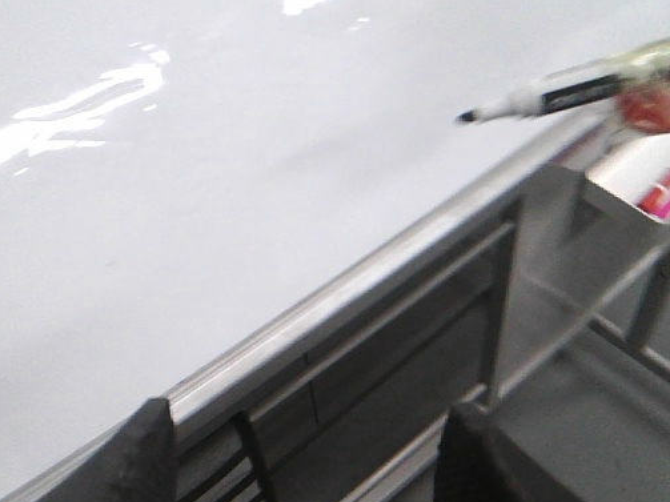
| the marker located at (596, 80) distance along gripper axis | 14.9 cm |
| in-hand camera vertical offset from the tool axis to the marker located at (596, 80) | up: 4.8 cm |
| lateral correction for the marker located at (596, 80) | right: 10.7 cm |
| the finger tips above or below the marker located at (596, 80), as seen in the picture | below |
